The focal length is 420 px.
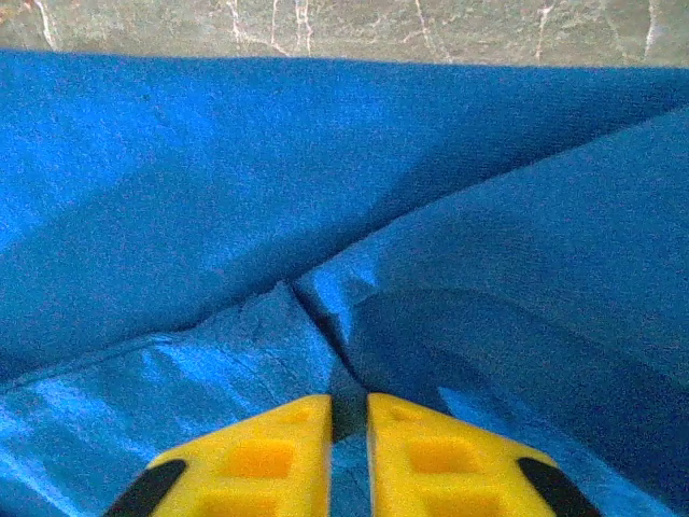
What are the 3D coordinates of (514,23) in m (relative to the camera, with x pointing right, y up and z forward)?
(0.032, 0.045, 0.081)

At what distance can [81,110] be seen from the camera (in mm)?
103

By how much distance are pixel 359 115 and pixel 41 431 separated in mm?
115

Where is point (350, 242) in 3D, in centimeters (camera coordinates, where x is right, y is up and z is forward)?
(0.0, 0.3, 9.1)

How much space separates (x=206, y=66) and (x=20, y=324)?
0.094m

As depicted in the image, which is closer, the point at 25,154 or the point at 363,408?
the point at 363,408

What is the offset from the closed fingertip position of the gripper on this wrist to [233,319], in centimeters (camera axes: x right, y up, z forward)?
(-2.7, 2.0, 0.3)

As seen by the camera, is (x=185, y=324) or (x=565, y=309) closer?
(x=565, y=309)

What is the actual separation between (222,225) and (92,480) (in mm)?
77

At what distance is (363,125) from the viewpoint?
3.38 inches

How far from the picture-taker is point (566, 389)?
0.077 m

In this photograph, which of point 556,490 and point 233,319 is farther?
point 233,319

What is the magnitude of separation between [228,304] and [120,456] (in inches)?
1.96

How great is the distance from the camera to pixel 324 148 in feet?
0.290

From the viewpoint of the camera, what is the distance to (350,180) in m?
0.088

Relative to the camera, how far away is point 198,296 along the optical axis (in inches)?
4.05

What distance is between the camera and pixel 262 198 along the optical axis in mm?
94

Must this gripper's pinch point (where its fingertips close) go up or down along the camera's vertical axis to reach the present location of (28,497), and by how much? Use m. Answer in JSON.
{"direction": "down", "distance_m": 0.049}

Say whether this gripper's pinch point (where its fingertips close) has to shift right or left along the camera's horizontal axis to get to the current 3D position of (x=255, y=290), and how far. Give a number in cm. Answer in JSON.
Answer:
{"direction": "left", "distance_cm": 2.2}

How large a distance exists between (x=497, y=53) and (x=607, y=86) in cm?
2.1

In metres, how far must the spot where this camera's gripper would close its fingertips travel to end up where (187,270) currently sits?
0.051

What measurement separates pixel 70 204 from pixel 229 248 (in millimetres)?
49

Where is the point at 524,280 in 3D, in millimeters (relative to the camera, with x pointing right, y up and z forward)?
(31, -4, 73)

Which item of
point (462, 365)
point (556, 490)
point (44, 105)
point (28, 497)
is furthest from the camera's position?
point (28, 497)

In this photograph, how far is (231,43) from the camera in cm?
9.6

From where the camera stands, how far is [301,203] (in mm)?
91

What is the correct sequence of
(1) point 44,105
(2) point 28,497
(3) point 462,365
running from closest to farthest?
(3) point 462,365 < (1) point 44,105 < (2) point 28,497
